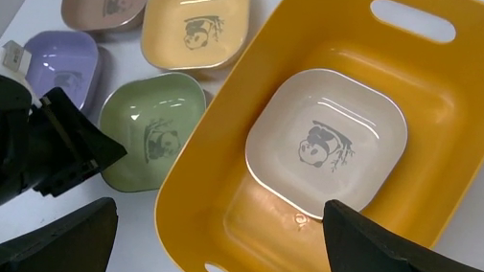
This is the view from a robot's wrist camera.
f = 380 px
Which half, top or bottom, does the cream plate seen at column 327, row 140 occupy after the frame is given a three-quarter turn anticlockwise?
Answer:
bottom
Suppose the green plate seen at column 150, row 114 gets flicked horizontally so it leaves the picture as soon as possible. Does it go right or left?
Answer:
left
